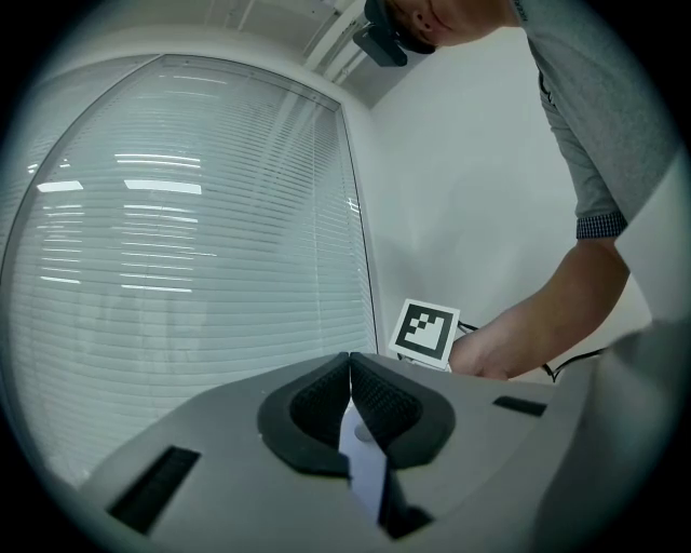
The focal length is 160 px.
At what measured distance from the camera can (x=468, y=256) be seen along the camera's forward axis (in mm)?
497

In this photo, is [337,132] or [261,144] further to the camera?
[337,132]

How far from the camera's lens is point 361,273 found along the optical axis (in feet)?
1.609

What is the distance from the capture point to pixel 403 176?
2.258ft

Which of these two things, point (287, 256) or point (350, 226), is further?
point (350, 226)

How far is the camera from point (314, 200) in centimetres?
46.4

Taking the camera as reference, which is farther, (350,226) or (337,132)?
(337,132)

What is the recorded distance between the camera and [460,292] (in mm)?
508

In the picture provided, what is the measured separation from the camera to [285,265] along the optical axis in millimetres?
377

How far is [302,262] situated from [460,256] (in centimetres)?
53.3

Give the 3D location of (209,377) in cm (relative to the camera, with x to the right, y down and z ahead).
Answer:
(-26.5, 20.3, 23.0)

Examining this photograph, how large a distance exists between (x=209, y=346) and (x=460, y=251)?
29.99 inches

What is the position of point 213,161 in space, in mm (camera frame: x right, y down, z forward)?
(-340, -287, 298)

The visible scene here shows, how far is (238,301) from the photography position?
0.299m

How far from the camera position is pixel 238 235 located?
322 millimetres

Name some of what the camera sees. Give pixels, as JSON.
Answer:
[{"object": "thin pale strip", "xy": [363, 464]}]

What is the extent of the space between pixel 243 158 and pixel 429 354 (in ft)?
1.914

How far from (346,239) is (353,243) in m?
0.028
